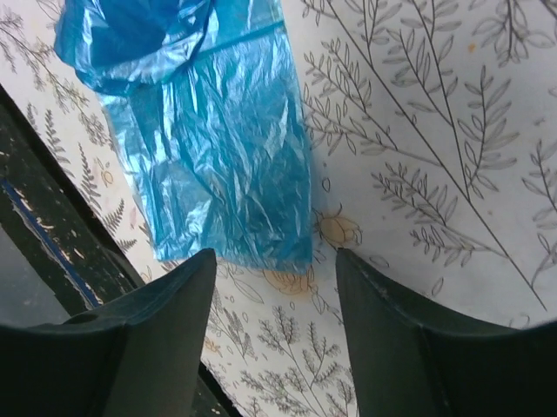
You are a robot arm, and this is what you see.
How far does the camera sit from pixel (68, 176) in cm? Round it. 24 cm
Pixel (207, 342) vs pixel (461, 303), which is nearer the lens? pixel (461, 303)
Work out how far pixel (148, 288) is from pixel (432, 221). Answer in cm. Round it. 10 cm
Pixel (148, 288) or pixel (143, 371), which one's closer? pixel (143, 371)
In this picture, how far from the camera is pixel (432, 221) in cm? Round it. 13 cm
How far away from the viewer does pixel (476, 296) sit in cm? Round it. 13 cm
